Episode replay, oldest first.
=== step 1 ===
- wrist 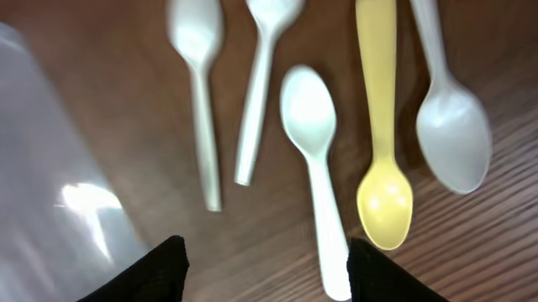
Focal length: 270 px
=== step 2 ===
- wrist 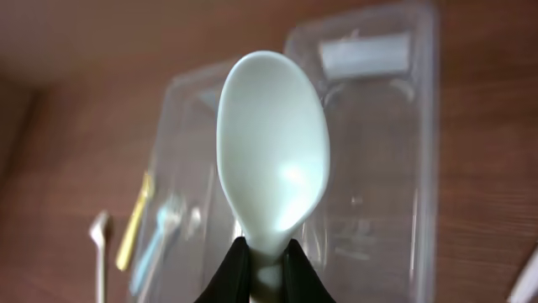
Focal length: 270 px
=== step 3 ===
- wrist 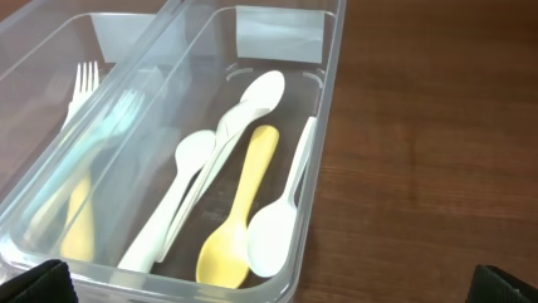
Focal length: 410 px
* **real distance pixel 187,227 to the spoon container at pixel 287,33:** 0.222 m
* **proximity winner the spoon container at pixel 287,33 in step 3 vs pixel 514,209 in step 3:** pixel 514,209 in step 3
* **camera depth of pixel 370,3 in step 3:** 0.554 m
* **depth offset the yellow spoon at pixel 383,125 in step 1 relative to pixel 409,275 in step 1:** 0.096 m
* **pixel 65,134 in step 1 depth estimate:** 0.224 m
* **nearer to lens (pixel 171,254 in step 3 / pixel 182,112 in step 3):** pixel 171,254 in step 3
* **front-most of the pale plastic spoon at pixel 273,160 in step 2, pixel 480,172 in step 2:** the pale plastic spoon at pixel 273,160 in step 2
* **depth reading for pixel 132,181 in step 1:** 0.217 m
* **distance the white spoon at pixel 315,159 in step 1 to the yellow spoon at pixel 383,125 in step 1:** 0.046 m
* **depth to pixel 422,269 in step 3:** 0.265 m
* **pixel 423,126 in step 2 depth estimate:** 0.289 m
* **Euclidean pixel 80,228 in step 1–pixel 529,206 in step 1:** 0.327 m
